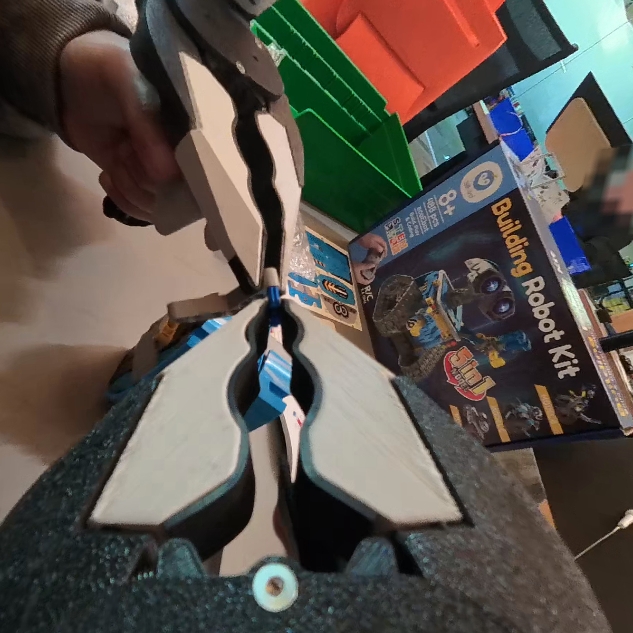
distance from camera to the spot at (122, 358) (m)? 0.254
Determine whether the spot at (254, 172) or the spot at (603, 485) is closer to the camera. spot at (254, 172)
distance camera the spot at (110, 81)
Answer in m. 0.192
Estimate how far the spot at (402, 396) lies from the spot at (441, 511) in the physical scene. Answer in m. 0.029
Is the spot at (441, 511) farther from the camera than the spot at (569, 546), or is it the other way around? spot at (569, 546)
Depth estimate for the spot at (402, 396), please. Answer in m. 0.090
